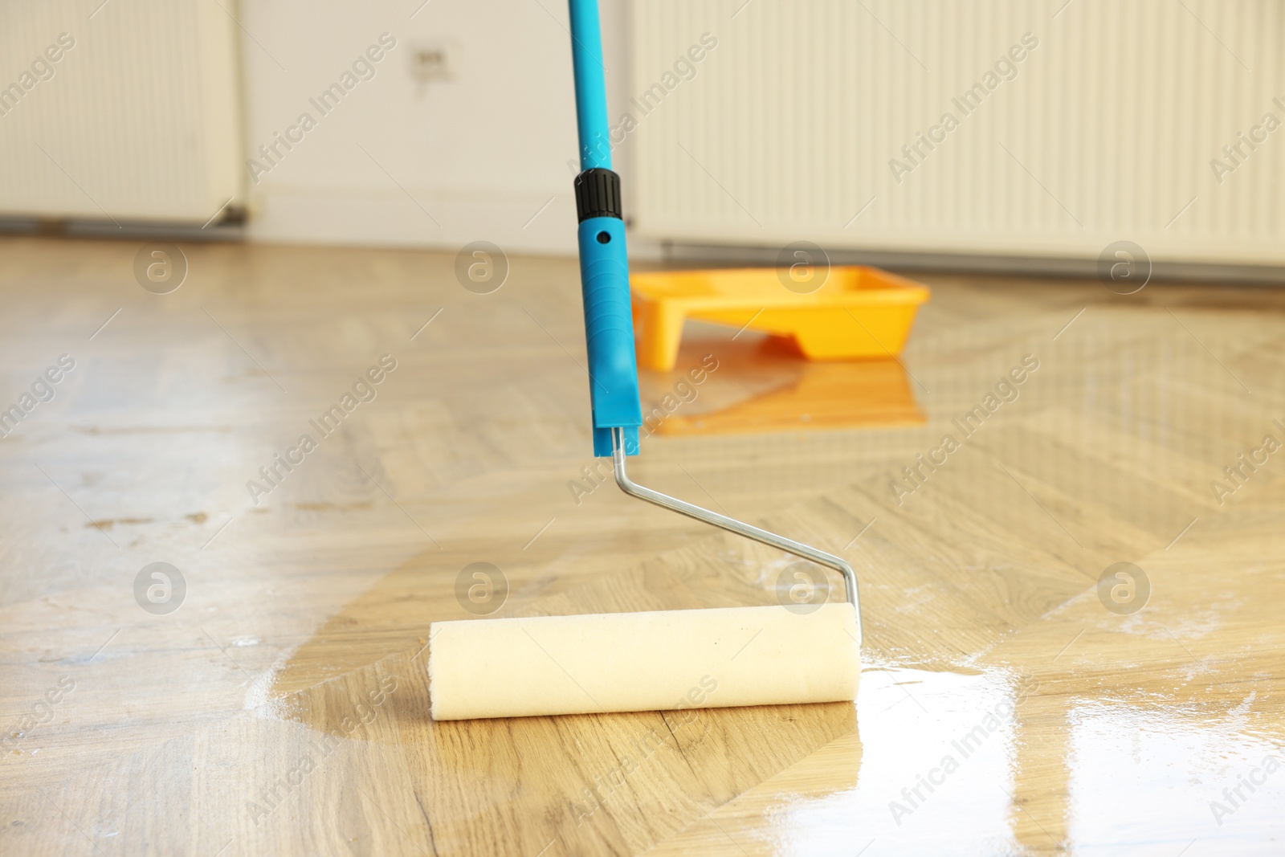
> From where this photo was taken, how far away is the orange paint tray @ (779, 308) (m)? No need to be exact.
I'd estimate 2.04 m.
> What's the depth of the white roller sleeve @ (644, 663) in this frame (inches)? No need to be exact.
46 in or so.
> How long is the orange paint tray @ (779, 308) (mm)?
Somewhere around 309 mm.
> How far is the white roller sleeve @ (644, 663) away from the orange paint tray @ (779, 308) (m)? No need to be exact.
They're about 0.92 m apart.
